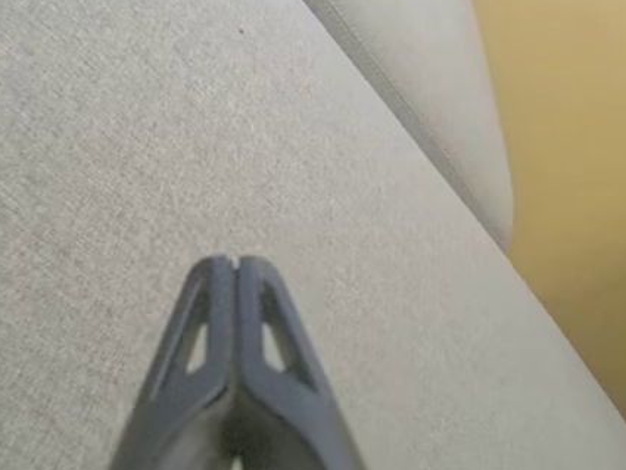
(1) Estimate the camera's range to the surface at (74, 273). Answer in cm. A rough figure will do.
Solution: 20 cm.
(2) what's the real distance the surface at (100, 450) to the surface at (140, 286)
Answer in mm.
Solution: 50 mm.
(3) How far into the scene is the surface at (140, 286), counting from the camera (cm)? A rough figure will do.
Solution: 22 cm.
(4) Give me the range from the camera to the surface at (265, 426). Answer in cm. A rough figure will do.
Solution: 8 cm.
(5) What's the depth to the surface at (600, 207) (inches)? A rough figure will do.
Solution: 34 in.
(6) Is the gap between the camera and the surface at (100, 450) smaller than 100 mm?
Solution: No.
